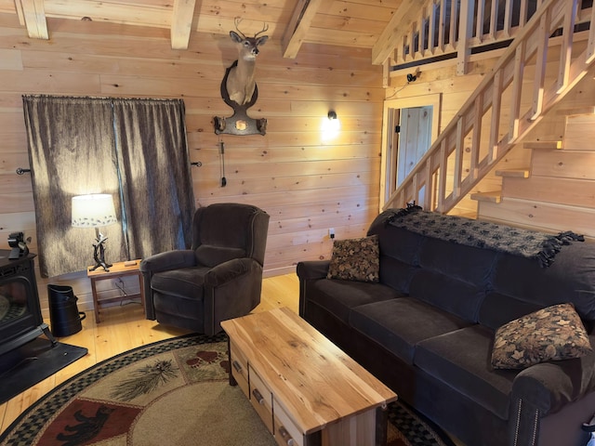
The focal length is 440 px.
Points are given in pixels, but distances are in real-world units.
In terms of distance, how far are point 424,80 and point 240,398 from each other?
3.57 meters

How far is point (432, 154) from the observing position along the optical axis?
11.6 ft

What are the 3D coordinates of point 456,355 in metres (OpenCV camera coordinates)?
(0.78, 0.65, 2.14)

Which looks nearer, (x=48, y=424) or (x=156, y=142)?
(x=48, y=424)

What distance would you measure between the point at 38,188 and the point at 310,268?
227 centimetres

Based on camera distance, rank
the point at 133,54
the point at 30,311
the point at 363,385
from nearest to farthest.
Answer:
the point at 363,385 < the point at 30,311 < the point at 133,54

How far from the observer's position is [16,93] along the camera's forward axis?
3408mm

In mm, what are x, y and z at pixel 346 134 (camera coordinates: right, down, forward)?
(550, -1001, 4914)

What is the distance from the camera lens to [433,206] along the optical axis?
14.0 ft

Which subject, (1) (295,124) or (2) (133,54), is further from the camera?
(1) (295,124)

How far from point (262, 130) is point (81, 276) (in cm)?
218

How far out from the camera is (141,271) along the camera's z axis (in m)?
3.48

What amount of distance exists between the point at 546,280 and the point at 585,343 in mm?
523

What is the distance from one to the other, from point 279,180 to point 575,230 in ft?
9.17

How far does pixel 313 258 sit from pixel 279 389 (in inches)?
123

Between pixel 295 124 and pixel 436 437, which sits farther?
pixel 295 124

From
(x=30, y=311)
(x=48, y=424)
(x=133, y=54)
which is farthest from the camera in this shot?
(x=133, y=54)

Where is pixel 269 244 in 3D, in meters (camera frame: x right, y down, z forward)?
(-0.31, 0.24, 4.74)

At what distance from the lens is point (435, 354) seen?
7.23 ft

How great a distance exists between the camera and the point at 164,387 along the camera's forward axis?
2.71 metres

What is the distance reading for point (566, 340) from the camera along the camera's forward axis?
183cm

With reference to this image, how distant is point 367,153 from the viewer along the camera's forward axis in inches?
201

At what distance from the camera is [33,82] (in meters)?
3.45
